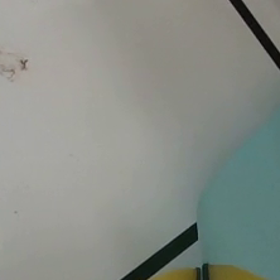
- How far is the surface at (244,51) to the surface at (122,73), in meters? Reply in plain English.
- As the crow flies, the surface at (244,51) to the surface at (122,73) is 0.038 m.
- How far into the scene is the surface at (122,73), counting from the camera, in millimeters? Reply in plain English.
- The surface at (122,73) sits 137 mm from the camera.
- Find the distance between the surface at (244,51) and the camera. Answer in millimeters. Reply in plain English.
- The distance from the camera to the surface at (244,51) is 147 mm.
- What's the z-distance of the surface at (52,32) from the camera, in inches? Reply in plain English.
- The z-distance from the camera to the surface at (52,32) is 5.3 in.
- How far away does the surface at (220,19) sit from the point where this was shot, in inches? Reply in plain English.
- Along the camera's viewing axis, the surface at (220,19) is 5.8 in out.
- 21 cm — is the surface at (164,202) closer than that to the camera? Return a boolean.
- True
